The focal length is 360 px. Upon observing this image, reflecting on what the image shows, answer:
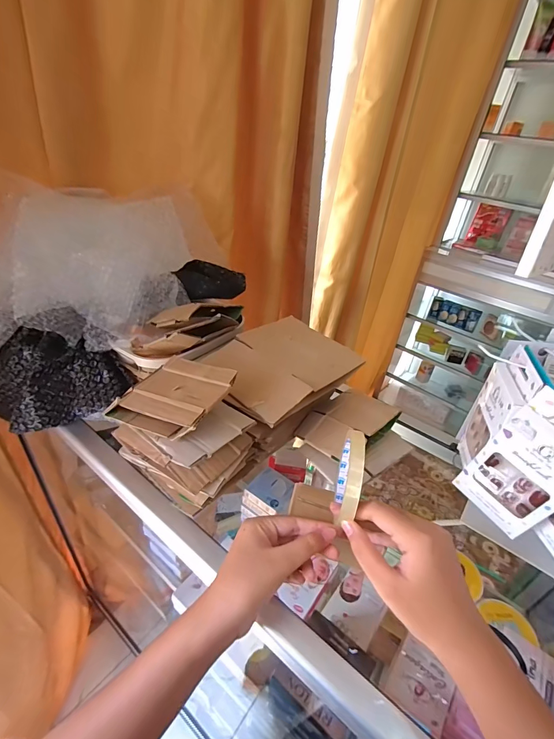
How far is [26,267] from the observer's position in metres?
0.51

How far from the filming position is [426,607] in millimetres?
275

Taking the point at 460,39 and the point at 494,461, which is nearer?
the point at 494,461

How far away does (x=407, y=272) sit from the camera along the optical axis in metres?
1.54

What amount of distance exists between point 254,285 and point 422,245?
97.6cm

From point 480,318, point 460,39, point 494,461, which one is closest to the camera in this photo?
point 494,461

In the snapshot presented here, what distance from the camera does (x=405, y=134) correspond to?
1031 millimetres

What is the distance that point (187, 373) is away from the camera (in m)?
0.44

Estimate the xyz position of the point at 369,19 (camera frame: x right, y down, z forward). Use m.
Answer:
(0.222, -0.837, 0.856)

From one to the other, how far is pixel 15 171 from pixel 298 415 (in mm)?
626

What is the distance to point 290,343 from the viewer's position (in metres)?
0.54

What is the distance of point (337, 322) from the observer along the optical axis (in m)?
1.30

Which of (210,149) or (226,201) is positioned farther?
(226,201)

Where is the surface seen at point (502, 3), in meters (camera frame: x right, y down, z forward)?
(0.671, -1.089, 1.064)

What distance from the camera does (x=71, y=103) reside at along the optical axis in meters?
0.60

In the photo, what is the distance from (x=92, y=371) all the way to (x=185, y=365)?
181 mm

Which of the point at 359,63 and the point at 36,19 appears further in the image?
the point at 359,63

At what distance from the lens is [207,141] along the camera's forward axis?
2.308 feet

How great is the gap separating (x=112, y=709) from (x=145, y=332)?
0.46 meters

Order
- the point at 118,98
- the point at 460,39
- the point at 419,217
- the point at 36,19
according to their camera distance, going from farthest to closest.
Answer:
1. the point at 419,217
2. the point at 460,39
3. the point at 118,98
4. the point at 36,19

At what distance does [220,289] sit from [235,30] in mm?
436

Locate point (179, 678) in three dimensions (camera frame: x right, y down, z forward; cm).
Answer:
(-7.6, 24.0, 27.9)

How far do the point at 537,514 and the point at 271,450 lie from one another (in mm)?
293
